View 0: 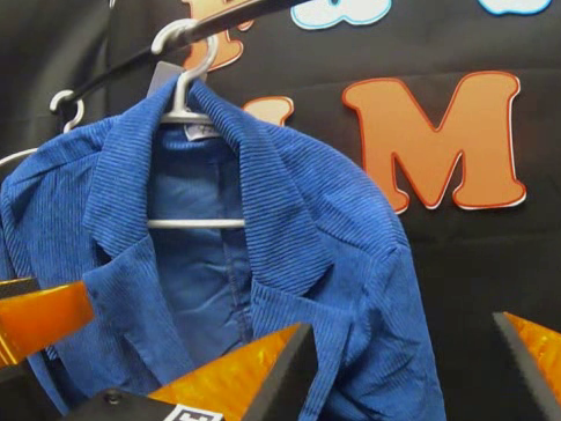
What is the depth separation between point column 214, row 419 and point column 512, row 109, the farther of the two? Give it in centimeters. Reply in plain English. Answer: Roughly 51.5 centimetres farther from the camera.
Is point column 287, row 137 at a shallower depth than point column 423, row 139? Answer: Yes
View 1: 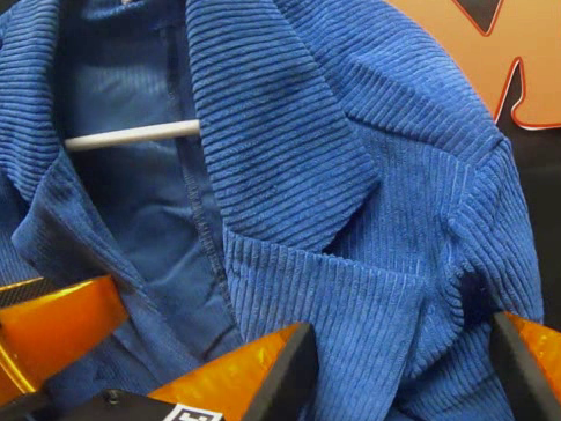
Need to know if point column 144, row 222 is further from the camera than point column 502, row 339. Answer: Yes
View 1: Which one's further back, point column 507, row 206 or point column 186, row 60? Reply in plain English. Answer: Point column 186, row 60 is deeper.
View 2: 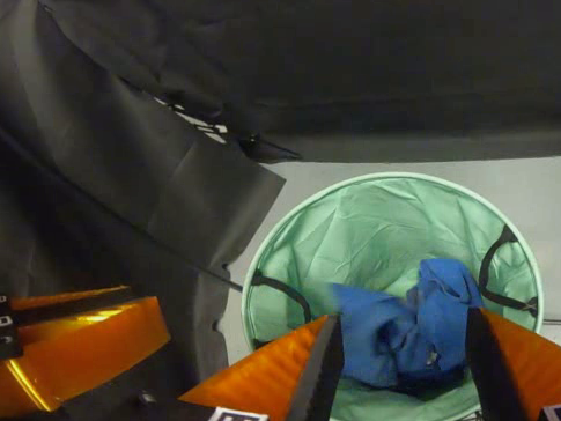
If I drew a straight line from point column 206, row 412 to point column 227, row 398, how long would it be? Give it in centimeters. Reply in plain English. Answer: They're about 1.8 centimetres apart.
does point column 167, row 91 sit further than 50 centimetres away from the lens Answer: Yes
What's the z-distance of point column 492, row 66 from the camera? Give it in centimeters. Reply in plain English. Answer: It's about 65.3 centimetres away.
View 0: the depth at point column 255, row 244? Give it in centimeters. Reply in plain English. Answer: About 28.5 centimetres from the camera.
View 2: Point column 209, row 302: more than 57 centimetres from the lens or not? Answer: Yes
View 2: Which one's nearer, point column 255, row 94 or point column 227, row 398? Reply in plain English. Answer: That's point column 227, row 398.
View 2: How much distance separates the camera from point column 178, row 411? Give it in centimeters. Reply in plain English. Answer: About 8.4 centimetres from the camera.
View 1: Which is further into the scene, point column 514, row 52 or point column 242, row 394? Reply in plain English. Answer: Point column 514, row 52 is deeper.
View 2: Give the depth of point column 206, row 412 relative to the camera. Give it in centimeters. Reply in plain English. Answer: 8.4 centimetres from the camera.
